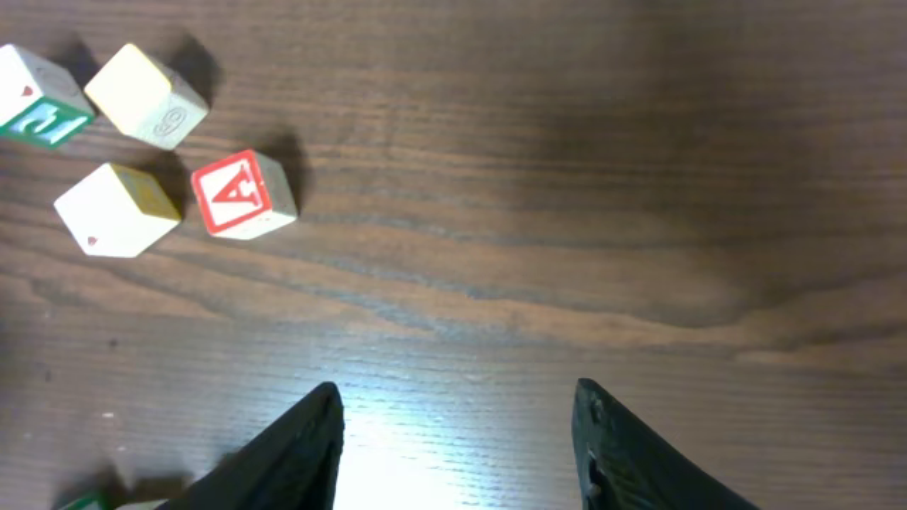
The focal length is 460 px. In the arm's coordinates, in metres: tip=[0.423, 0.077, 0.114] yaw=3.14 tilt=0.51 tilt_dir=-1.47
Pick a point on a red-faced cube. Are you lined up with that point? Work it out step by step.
Red-faced cube: pixel (241, 186)
Going straight down, the gripper lands at: (465, 348)
Offset right in the image ≈ -0.095 m
Offset up in the image ≈ 0.071 m
Image right, in the arm's axes = (cos(yaw), sin(yaw)) = (cos(3.14), sin(3.14)) = (-1.000, 0.002)
Image up, in the arm's axes = (-sin(yaw), cos(yaw)) = (-0.002, -1.000)
Move = offset right * image right + offset up * image up = -0.095 * (-1.000, 0.002) + 0.071 * (-0.002, -1.000) = (0.095, -0.071) m
Goal = tip + move = (0.423, 0.077) + (0.095, -0.071) = (0.518, 0.006) m
Length of the move = sqrt(0.095^2 + (-0.071)^2) = 0.119 m
Lined up (within 0.02 m)? 0.119 >= 0.02, so no
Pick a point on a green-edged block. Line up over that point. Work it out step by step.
Green-edged block: pixel (51, 121)
Going straight down, the gripper lands at: (465, 348)
Offset right in the image ≈ -0.198 m
Offset up in the image ≈ 0.108 m
Image right, in the arm's axes = (cos(yaw), sin(yaw)) = (cos(3.14), sin(3.14)) = (-1.000, 0.002)
Image up, in the arm's axes = (-sin(yaw), cos(yaw)) = (-0.002, -1.000)
Move = offset right * image right + offset up * image up = -0.198 * (-1.000, 0.002) + 0.108 * (-0.002, -1.000) = (0.198, -0.108) m
Goal = tip + move = (0.423, 0.077) + (0.198, -0.108) = (0.621, -0.031) m
Length of the move = sqrt(0.198^2 + (-0.108)^2) = 0.226 m
Lined up already (within 0.02 m)? 0.226 >= 0.02, so no
